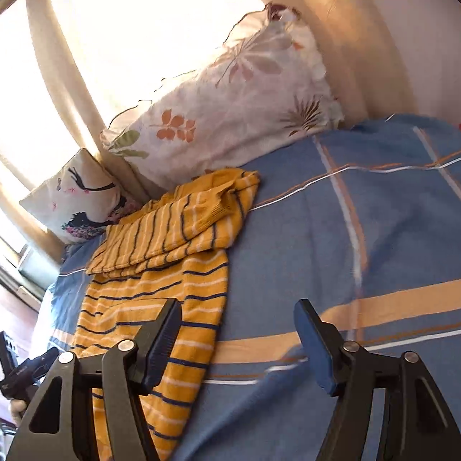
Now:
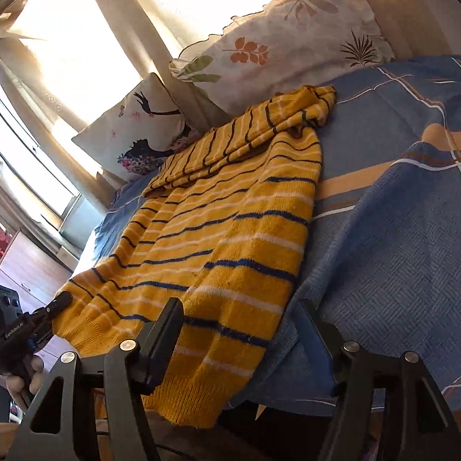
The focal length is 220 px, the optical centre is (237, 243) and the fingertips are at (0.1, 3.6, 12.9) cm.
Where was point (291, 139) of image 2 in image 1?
[201, 259]
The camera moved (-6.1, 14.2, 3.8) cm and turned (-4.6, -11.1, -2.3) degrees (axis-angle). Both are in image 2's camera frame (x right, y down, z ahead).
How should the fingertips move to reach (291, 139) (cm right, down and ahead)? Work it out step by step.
Same point in image 1: (201, 259)
Lens distortion: too large to triangulate
Estimated depth: about 24.4 cm
Right of the camera: about 6.7 cm
Down from the camera: about -12.8 cm
Offset = (right, down, depth) - fingertips = (6.7, -12.8, 24.4) - (0.1, 3.6, 12.9) = (6.6, -16.4, 11.5) cm
Between the fingers? no
